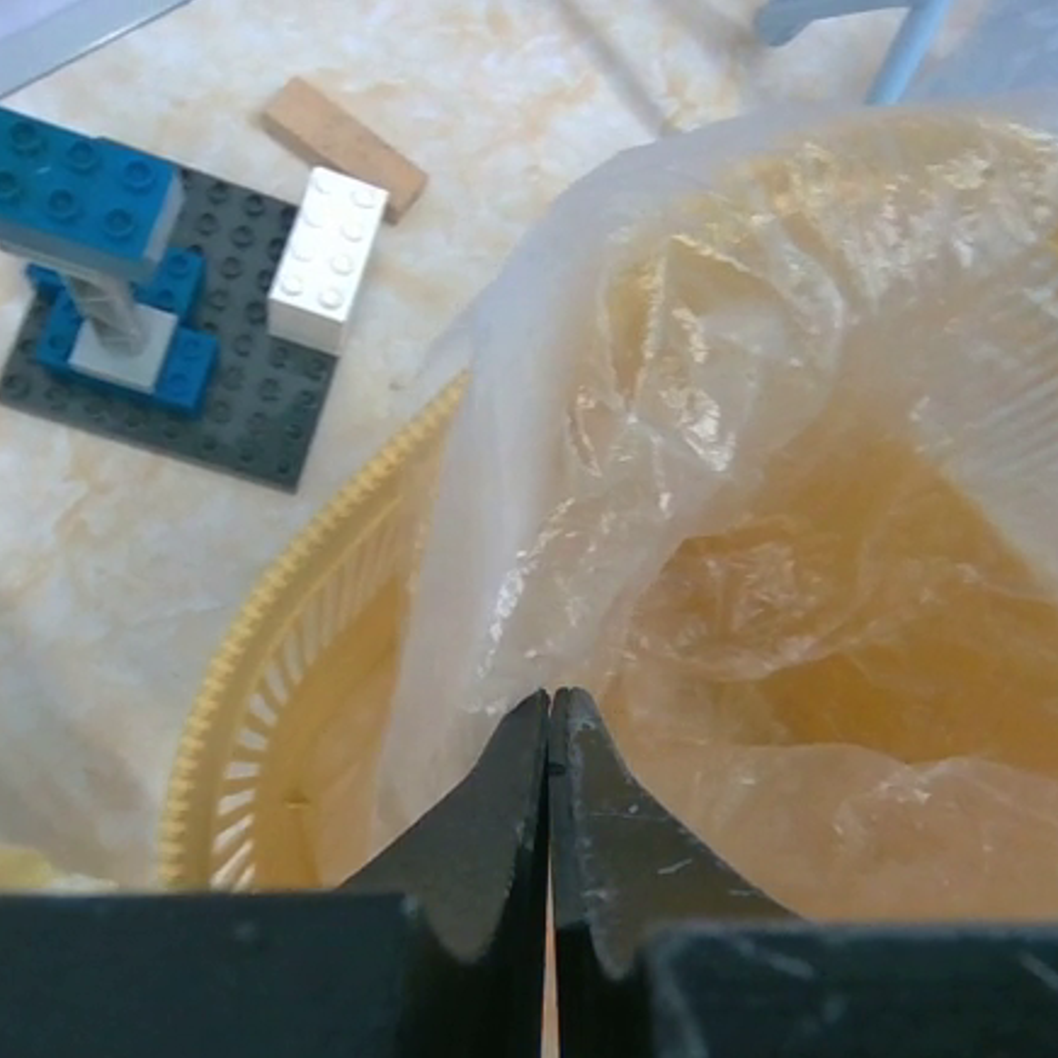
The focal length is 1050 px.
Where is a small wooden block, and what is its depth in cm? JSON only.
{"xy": [311, 122], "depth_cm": 47.8}
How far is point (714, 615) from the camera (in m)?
0.317
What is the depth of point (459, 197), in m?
0.505
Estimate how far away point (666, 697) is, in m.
0.334
